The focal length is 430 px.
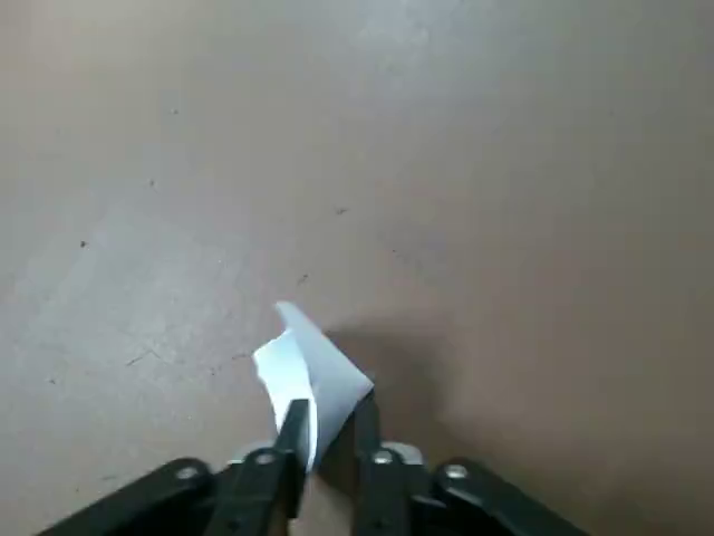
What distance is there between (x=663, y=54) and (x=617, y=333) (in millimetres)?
115

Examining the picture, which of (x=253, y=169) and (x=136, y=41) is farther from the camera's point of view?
(x=136, y=41)

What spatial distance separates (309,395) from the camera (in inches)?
5.54

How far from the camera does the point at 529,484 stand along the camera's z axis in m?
0.150

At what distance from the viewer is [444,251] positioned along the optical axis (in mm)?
181

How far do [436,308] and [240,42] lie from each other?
19.8cm

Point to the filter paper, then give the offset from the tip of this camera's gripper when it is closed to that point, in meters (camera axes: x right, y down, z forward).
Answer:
(321, 386), offset (-0.004, -0.015, -0.011)

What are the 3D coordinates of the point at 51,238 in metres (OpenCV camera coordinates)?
(-0.190, -0.019, 0.265)

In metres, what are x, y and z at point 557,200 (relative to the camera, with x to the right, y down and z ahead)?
(0.079, -0.028, 0.171)

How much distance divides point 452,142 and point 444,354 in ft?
0.307

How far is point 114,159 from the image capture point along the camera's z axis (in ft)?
0.867

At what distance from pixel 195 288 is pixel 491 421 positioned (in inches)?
5.98

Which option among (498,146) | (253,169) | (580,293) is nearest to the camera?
(580,293)

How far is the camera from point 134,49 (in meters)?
0.286

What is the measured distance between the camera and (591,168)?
0.558 feet

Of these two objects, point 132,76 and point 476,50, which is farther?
point 132,76

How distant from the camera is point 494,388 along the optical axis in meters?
0.161

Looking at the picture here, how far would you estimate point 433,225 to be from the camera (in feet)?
0.609
